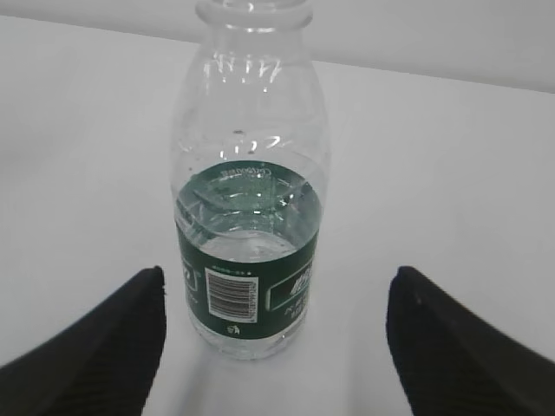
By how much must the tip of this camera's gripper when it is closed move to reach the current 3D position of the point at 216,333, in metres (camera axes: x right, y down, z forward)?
(-0.027, 0.037, 0.068)

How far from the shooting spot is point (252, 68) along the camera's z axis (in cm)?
43.5

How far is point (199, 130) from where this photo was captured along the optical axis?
34.5 centimetres

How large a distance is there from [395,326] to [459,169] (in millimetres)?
241

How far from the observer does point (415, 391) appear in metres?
0.10

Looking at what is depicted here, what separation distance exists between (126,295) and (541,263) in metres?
0.25

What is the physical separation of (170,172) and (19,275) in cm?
11.3

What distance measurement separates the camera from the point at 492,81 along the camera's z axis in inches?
17.66

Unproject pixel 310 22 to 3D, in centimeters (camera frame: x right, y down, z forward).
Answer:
(3.2, -17.4, 43.8)

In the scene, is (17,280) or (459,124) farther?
(459,124)

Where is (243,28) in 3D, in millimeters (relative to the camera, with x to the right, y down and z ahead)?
(-38, -174, 452)

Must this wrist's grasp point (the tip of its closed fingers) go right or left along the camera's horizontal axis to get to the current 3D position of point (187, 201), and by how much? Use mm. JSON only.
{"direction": "left", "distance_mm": 31}

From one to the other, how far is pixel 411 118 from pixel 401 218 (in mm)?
133

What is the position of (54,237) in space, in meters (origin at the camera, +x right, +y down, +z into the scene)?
(-0.133, 0.027, 0.254)

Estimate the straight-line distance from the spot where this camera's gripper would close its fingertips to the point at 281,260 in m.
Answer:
0.04

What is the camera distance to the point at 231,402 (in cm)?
18.7

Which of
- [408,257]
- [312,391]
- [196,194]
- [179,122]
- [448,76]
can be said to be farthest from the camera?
[448,76]

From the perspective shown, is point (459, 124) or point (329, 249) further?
point (459, 124)

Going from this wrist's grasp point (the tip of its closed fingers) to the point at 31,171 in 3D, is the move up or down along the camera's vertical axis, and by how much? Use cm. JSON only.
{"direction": "up", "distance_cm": 4.0}

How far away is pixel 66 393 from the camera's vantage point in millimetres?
65

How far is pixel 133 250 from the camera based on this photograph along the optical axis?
249mm

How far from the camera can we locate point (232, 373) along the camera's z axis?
0.645 feet

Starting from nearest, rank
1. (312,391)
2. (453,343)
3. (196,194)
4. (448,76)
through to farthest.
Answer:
(453,343) → (196,194) → (312,391) → (448,76)

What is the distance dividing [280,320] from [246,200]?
0.211ft

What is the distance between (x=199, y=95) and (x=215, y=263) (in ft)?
0.86

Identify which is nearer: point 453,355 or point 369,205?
point 453,355

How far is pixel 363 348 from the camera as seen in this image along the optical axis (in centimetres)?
20.9
